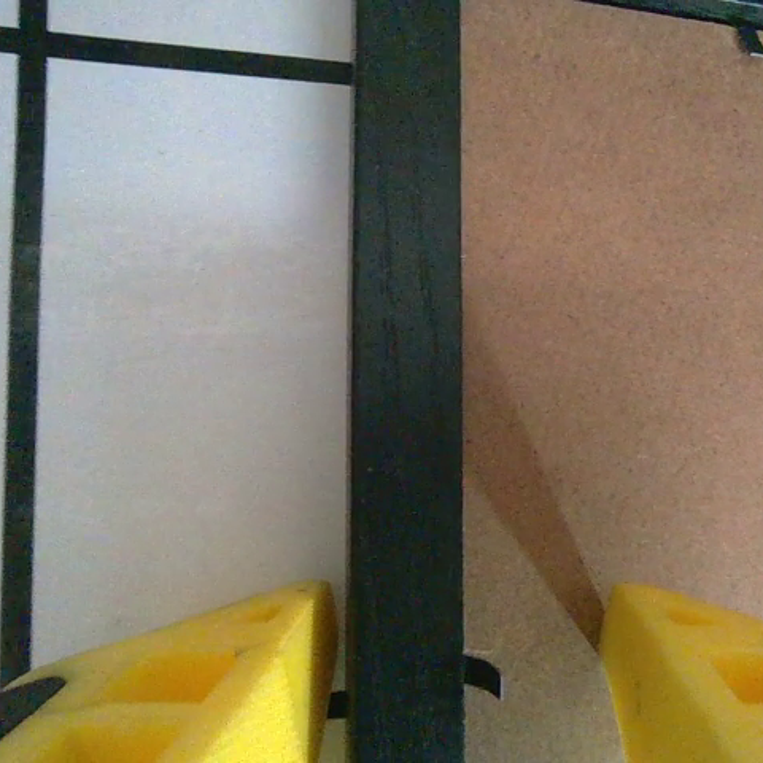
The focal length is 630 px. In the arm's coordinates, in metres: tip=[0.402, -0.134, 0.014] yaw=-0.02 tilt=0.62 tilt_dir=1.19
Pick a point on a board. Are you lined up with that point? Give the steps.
Board: at (720, 318)
Where the gripper would land, going straight down: (472, 614)
Gap right in the picture ~ 0.044 m
Gap up in the picture ~ 0.047 m
Picture right, in the arm's axes = (cos(yaw), sin(yaw)) = (cos(-0.02), sin(-0.02)) = (1.000, -0.020)
Picture up, in the arm's axes = (-sin(yaw), cos(yaw)) = (0.020, 1.000)
Move = gap right * picture right + gap up * picture up = 0.044 * (1.000, -0.020) + 0.047 * (0.020, 1.000) = (0.045, 0.046) m
Goal = tip + move = (0.402, -0.134) + (0.045, 0.046) = (0.447, -0.088) m
Distance to move = sqrt(0.045**2 + 0.046**2) = 0.064 m
Lined up (within 0.02 m)? 0.064 >= 0.02, so no
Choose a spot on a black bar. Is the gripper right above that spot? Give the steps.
Black bar: at (406, 318)
Where the gripper would land, going straight down: (472, 614)
Gap right in the picture ~ -0.012 m
Gap up in the picture ~ 0.043 m
Picture right, in the arm's axes = (cos(yaw), sin(yaw)) = (cos(-0.02), sin(-0.02)) = (1.000, -0.020)
Picture up, in the arm's axes = (-sin(yaw), cos(yaw)) = (0.020, 1.000)
Move = gap right * picture right + gap up * picture up = -0.012 * (1.000, -0.020) + 0.043 * (0.020, 1.000) = (-0.011, 0.043) m
Goal = tip + move = (0.402, -0.134) + (-0.011, 0.043) = (0.391, -0.091) m
Distance to move = sqrt((-0.011)**2 + 0.043**2) = 0.044 m
Lined up (within 0.02 m)? 0.044 >= 0.02, so no
